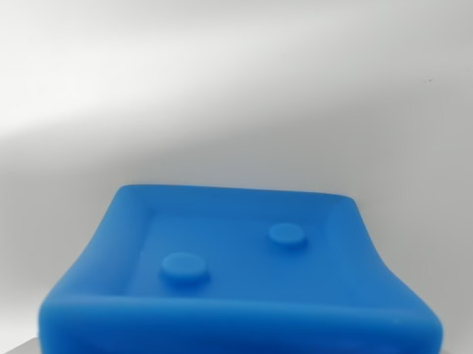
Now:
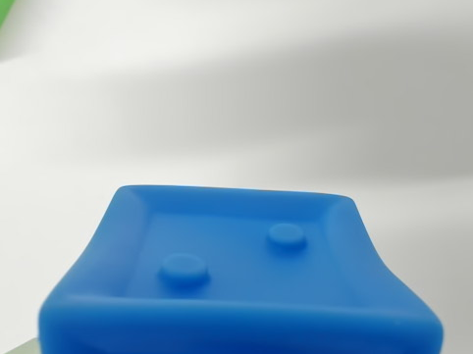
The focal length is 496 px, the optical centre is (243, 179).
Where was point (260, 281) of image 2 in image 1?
moved
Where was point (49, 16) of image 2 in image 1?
out of view
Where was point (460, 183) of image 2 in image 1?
out of view
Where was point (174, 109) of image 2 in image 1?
[27, 175]
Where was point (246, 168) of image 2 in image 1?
hidden
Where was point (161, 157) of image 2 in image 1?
[18, 272]
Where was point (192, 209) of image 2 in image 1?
moved
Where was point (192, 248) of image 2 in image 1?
moved
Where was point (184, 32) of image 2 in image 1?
[21, 9]
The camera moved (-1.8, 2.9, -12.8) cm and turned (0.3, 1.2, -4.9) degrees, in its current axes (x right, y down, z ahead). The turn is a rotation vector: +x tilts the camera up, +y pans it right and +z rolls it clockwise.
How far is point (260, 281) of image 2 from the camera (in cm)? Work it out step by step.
Same point in image 1: it moved, so can't triangulate
Depth by eye ≈ 7.9 cm
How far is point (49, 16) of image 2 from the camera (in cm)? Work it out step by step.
Same point in image 1: out of view, so can't triangulate
Depth by eye ≈ 23.0 cm
